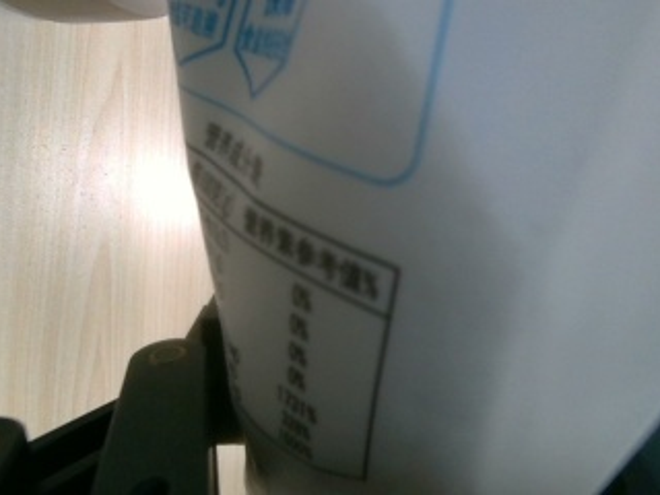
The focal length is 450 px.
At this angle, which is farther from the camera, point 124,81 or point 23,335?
point 124,81

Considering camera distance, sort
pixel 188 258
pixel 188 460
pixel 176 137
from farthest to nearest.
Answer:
1. pixel 188 258
2. pixel 176 137
3. pixel 188 460

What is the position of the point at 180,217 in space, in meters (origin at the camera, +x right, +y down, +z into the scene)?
(-0.103, -0.021, 0.309)

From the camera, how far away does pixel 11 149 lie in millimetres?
161

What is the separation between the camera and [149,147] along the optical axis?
254mm

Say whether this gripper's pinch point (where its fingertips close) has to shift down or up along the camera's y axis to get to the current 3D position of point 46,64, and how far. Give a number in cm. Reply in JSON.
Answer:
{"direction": "up", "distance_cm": 7.7}

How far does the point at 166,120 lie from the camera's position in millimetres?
267

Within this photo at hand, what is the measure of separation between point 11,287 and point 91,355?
0.071 m

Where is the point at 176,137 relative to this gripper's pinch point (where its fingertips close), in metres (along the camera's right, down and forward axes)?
(-0.106, -0.076, 0.171)

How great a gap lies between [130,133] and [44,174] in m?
0.064

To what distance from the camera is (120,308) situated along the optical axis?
0.821ft

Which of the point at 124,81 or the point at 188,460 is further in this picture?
the point at 124,81

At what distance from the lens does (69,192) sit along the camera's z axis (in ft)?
0.638

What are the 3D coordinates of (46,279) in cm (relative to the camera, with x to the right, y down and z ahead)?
(-12.0, 1.4, 18.9)

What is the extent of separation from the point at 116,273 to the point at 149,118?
88mm

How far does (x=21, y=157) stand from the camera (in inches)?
6.54

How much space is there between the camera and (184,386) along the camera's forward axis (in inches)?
2.83

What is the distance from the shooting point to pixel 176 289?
0.319 metres

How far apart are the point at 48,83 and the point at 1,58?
22 millimetres

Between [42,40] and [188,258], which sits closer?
[42,40]

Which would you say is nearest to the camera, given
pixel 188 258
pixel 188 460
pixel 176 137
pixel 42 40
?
pixel 188 460

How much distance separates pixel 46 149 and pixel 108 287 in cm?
8.3

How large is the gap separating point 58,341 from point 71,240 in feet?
0.153

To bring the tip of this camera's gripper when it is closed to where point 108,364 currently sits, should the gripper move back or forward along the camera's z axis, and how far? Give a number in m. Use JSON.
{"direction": "forward", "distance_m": 0.134}

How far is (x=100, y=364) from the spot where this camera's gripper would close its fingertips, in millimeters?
191

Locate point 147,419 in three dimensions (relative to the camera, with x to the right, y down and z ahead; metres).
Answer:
(-0.026, 0.025, 0.065)

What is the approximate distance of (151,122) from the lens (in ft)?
0.827
